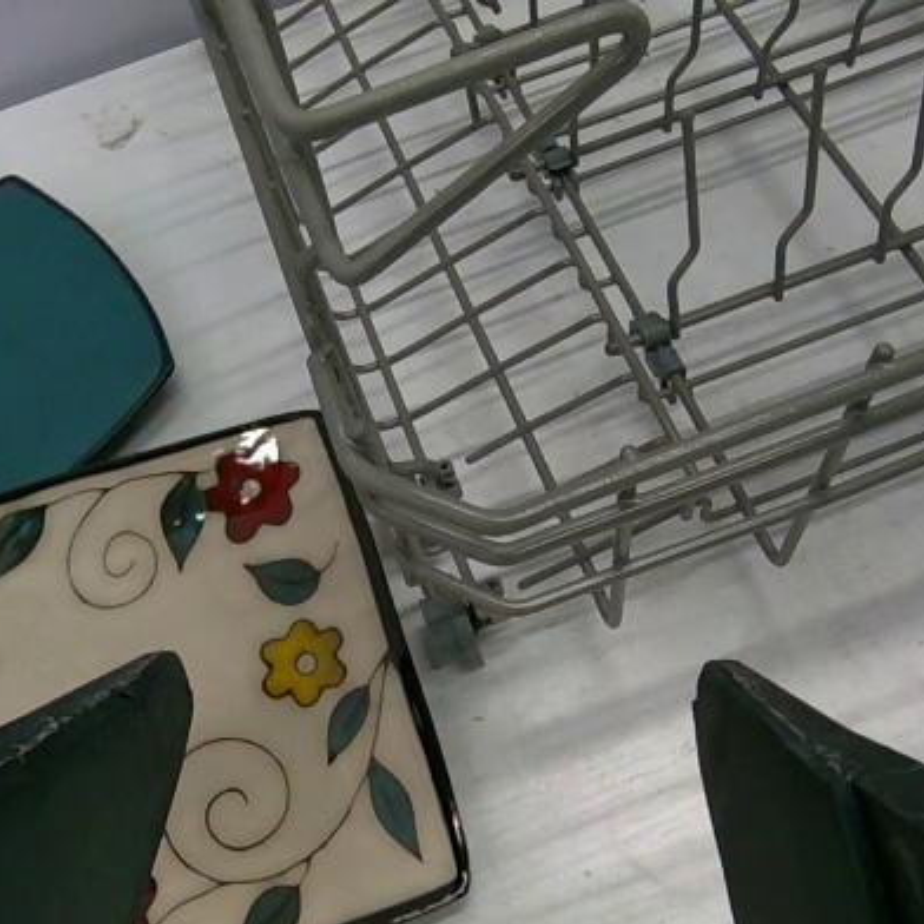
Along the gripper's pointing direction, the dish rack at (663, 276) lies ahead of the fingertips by 28cm.
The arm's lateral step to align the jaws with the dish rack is 9cm to the right.
